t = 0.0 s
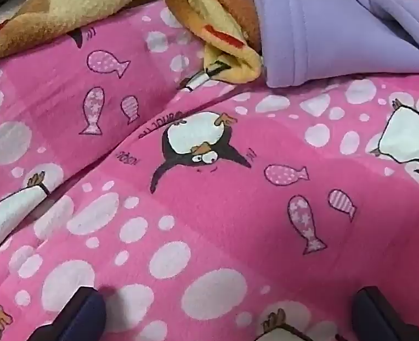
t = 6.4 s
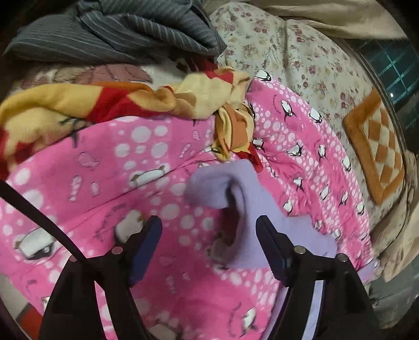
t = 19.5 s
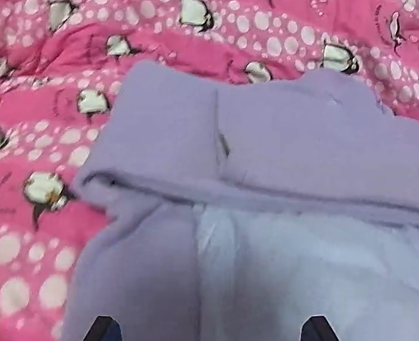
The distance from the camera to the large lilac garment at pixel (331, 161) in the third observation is 0.253m.
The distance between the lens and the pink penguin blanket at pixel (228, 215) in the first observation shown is 0.127m.
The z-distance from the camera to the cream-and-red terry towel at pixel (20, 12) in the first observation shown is 0.139m.
